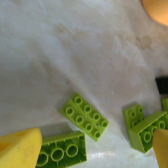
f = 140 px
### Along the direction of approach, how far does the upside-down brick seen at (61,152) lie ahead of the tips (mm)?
30 mm

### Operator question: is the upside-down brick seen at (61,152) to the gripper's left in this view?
Yep

